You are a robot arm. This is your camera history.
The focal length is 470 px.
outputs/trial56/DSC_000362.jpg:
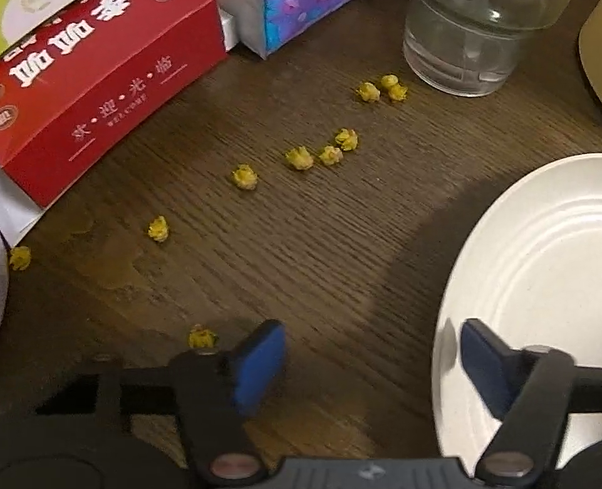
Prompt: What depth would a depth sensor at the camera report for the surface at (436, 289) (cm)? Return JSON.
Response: {"result_cm": 18.8}

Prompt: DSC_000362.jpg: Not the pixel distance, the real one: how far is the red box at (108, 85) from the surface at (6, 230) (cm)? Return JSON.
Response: {"result_cm": 9.4}

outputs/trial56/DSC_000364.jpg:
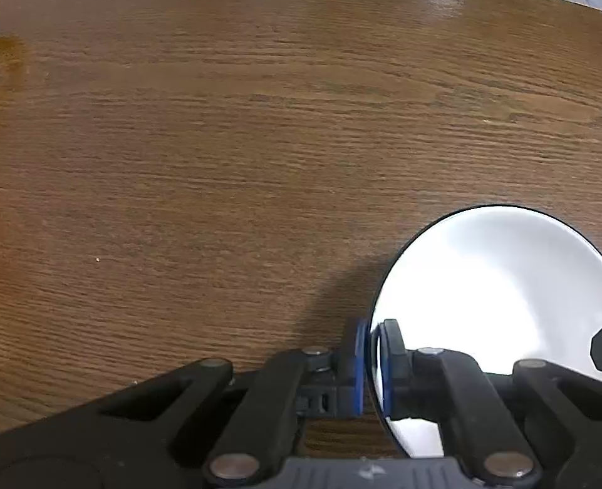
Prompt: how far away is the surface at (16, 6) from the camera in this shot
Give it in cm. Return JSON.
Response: {"result_cm": 30.5}

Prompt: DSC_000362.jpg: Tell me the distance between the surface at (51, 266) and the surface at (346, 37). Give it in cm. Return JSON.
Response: {"result_cm": 19.1}

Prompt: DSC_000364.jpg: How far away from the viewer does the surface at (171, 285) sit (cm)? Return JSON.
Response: {"result_cm": 22.9}

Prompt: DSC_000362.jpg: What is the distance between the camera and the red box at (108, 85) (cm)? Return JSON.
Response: {"result_cm": 16.0}

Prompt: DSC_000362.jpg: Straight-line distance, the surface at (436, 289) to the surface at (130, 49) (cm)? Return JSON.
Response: {"result_cm": 15.6}

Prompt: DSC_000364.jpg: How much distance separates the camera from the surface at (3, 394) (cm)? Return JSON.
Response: {"result_cm": 20.8}

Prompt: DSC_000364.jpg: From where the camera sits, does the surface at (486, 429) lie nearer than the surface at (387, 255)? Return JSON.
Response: {"result": true}

